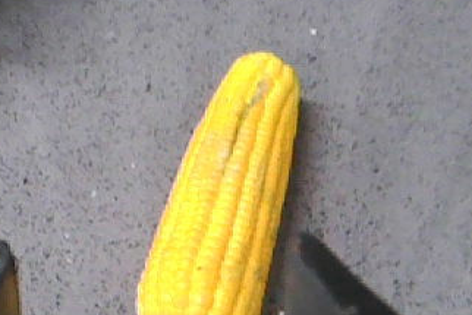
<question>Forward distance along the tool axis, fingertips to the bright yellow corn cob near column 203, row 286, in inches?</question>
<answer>4.9</answer>
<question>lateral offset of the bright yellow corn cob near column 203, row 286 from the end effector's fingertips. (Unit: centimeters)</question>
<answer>right: 2.2</answer>
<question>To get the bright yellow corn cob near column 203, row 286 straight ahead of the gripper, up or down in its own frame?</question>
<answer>down</answer>
